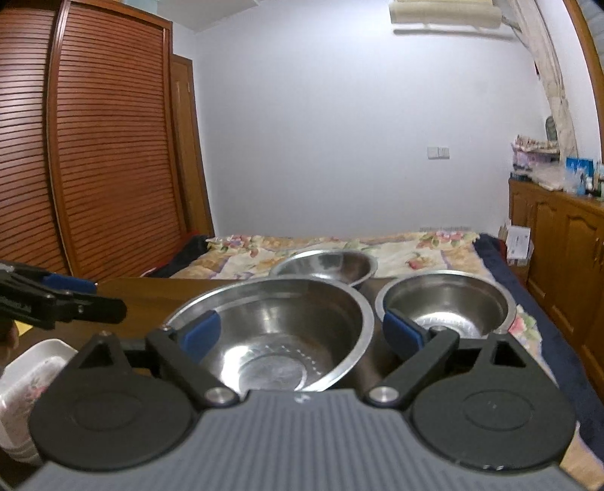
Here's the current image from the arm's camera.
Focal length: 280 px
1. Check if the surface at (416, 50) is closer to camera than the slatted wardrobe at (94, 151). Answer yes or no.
no
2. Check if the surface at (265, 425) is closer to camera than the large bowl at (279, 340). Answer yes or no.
yes
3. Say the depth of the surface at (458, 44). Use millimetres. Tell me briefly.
The surface at (458, 44) lies at roughly 1468 millimetres from the camera.
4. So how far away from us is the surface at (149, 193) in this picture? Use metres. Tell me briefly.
Measured from the camera, the surface at (149, 193) is 1.180 metres away.
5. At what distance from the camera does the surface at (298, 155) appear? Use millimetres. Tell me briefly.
Relative to the camera, the surface at (298, 155) sits at a depth of 2118 millimetres.
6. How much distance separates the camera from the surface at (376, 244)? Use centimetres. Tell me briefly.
The estimated depth of the surface at (376, 244) from the camera is 133.7 centimetres.
